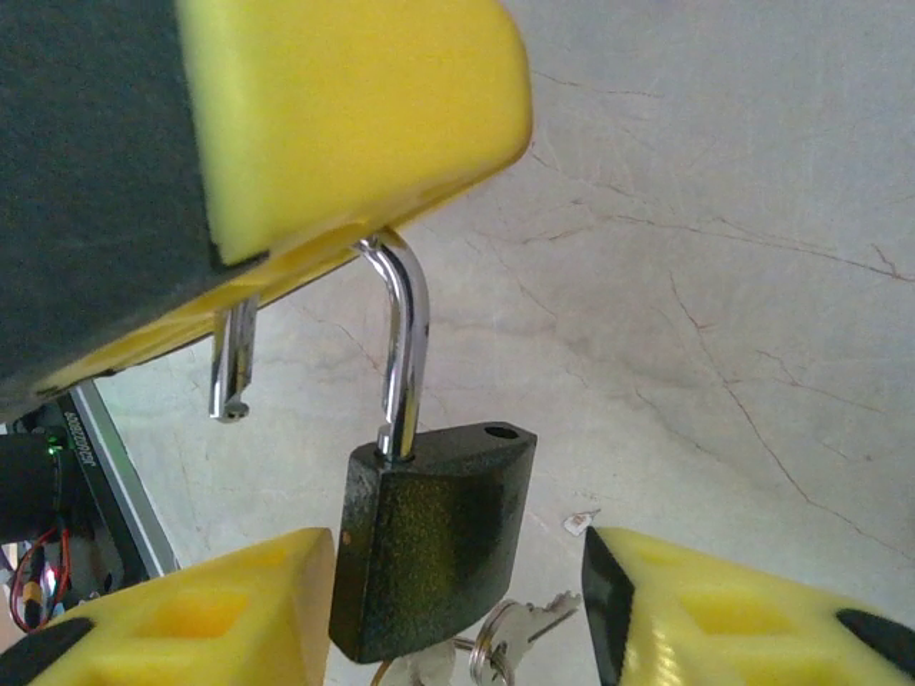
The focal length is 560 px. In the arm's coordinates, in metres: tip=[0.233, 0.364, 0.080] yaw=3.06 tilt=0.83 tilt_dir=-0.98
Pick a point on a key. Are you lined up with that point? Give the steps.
Key: pixel (551, 619)
Spot straight below the gripper: (459, 556)
Gap right in the image ≈ 0.002 m
Gap up in the image ≈ -0.017 m
Image right, in the arm's axes = (cos(yaw), sin(yaw)) = (cos(3.06), sin(3.06)) = (-0.997, 0.082)
Image up, in the arm's axes = (-sin(yaw), cos(yaw)) = (-0.082, -0.997)
Move = gap right × image right + gap up × image up = 0.002 × (-0.997, 0.082) + (-0.017) × (-0.082, -0.997) = (-0.001, 0.017) m
New position = tip + move = (0.233, 0.364) + (-0.001, 0.017) = (0.232, 0.381) m
Length of the move = √((-0.001)² + 0.017²) = 0.017 m
Lined up (within 0.02 m)? 0.017 < 0.02, so yes
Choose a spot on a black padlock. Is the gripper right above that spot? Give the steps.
Black padlock: pixel (431, 536)
Spot straight below the gripper: (459, 556)
Gap right in the image ≈ 0.004 m
Gap up in the image ≈ 0.005 m
Image right, in the arm's axes = (cos(yaw), sin(yaw)) = (cos(3.06), sin(3.06)) = (-0.997, 0.082)
Image up, in the arm's axes = (-sin(yaw), cos(yaw)) = (-0.082, -0.997)
Move = gap right × image right + gap up × image up = 0.004 × (-0.997, 0.082) + 0.005 × (-0.082, -0.997) = (-0.004, -0.005) m
New position = tip + move = (0.233, 0.364) + (-0.004, -0.005) = (0.229, 0.359) m
Length of the move = √((-0.004)² + (-0.005)²) = 0.006 m
Lined up (within 0.02 m)? 0.006 < 0.02, so yes
